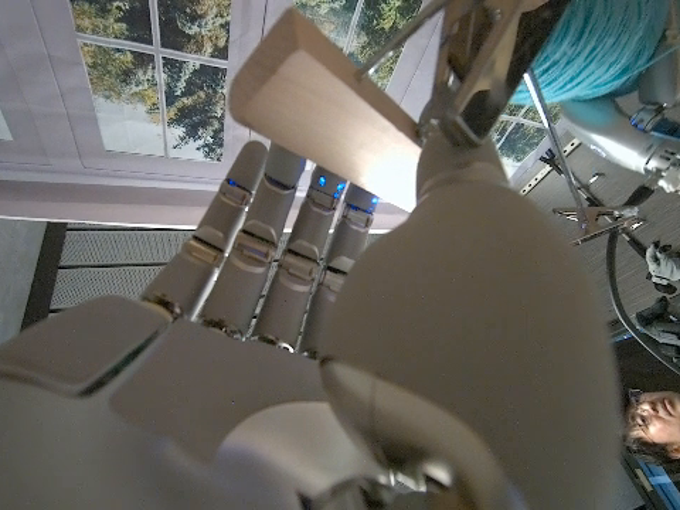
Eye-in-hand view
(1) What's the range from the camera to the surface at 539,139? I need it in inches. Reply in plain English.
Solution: 38.2 inches from the camera.
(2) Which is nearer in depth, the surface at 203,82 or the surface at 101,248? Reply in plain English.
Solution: The surface at 203,82 is closer.
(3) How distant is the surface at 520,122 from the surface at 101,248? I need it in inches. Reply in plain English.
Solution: They're about 66.9 inches apart.
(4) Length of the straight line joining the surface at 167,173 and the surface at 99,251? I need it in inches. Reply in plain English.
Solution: That's roughly 39.7 inches.
